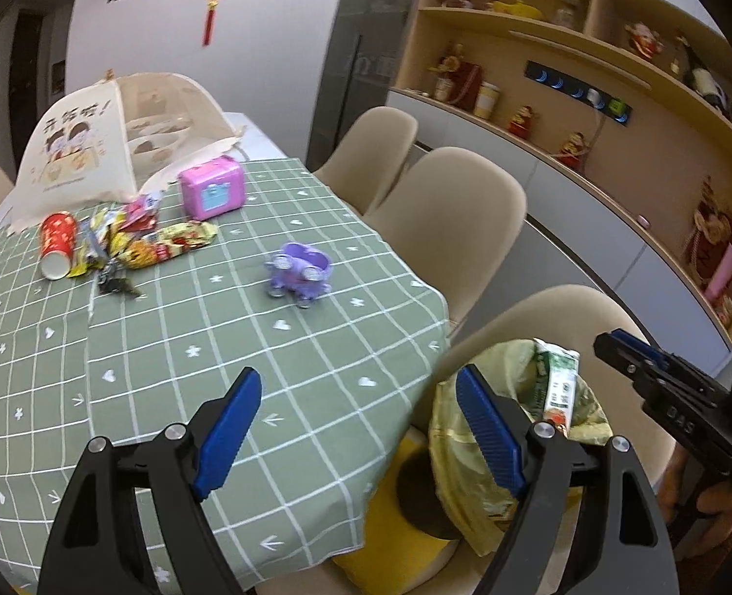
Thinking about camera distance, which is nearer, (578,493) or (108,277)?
(578,493)

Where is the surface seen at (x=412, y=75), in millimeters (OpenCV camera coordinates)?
(229, -1062, 1135)

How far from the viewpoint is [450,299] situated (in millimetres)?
757

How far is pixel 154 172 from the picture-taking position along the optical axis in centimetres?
44.3

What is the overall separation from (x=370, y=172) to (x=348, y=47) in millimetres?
1050

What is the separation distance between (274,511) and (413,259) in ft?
2.55

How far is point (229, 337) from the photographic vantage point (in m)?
0.28

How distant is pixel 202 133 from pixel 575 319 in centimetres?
90.6

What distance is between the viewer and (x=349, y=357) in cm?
30.2

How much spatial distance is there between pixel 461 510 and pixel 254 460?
21.2cm

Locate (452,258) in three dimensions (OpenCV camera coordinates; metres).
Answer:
(0.229, -0.104, 0.763)

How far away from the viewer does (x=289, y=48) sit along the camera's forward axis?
1.42 m

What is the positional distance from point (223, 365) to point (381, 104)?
146.8cm

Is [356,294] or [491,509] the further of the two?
[356,294]

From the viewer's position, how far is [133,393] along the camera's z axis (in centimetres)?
20.3

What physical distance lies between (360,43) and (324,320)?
172.3 centimetres

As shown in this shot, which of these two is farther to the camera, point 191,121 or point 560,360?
point 191,121

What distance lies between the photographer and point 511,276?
0.93 metres

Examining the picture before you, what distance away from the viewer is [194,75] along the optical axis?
4.096 ft

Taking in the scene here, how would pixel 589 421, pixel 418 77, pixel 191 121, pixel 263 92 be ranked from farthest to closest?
pixel 263 92 → pixel 418 77 → pixel 191 121 → pixel 589 421

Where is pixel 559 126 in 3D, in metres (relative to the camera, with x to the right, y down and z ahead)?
(0.753, -0.653, 0.832)

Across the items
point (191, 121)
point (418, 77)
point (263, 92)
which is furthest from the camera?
point (263, 92)

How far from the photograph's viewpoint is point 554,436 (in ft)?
0.23
